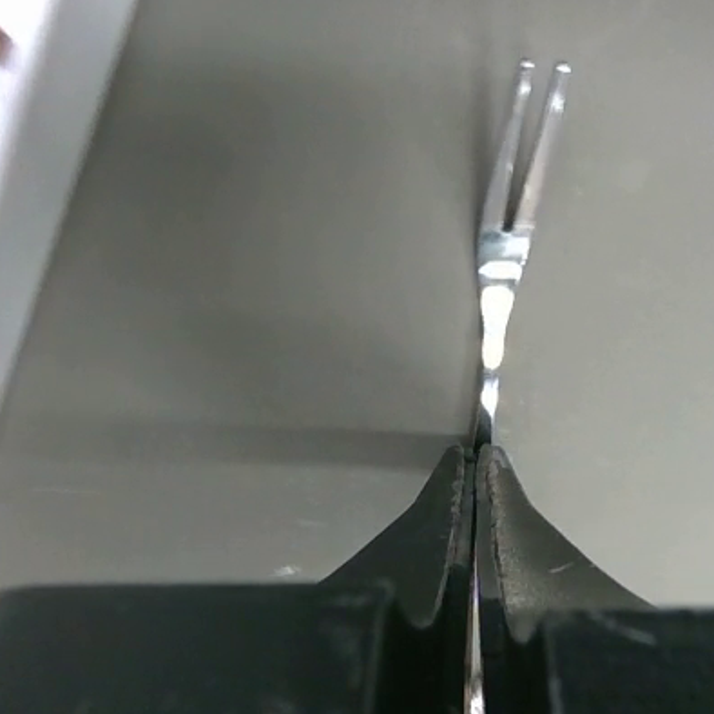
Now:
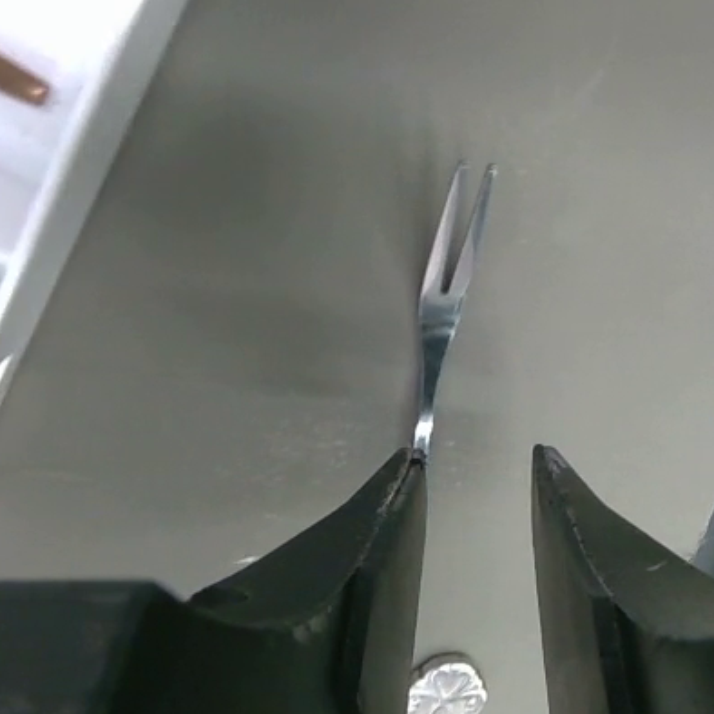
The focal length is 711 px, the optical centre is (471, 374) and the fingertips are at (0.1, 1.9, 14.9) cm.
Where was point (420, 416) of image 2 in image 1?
[481, 385]
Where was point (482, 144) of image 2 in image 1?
[544, 49]
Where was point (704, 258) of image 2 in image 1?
out of view
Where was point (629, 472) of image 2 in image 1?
[703, 449]
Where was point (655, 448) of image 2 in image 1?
out of view
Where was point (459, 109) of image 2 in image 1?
[516, 4]
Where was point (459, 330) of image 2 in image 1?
[524, 277]
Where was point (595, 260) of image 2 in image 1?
[667, 201]
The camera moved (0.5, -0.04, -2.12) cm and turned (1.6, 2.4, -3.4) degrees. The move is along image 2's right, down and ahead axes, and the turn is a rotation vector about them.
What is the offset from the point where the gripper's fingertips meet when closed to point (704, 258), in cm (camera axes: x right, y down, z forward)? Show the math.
Same point in image 1: out of view, so can't triangulate
Depth by eye ≈ 16.3 cm
Right of the camera = (x - centre x) * depth / focal length = (704 - 471) * 16.3 / 711 = 5.3 cm
Down from the camera = (y - centre y) * depth / focal length = (258 - 374) * 16.3 / 711 = -2.7 cm
Offset = (right, down, depth) - fingertips = (5.3, -2.7, 16.3) - (0.1, 1.9, 14.9) = (5.2, -4.6, 1.4) cm
Would the fingertips close on that exact spot? no
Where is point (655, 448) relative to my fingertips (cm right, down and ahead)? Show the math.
Same point in image 1: out of view, so can't triangulate
Depth by eye ≈ 18.5 cm
Right of the camera = (x - centre x) * depth / focal length = (655 - 471) * 18.5 / 711 = 4.8 cm
Down from the camera = (y - centre y) * depth / focal length = (448 - 374) * 18.5 / 711 = 1.9 cm
Offset = (right, down, depth) - fingertips = (4.8, 1.9, 18.5) - (0.1, 1.9, 14.9) = (4.7, 0.0, 3.6) cm
Would the fingertips close on that exact spot? no
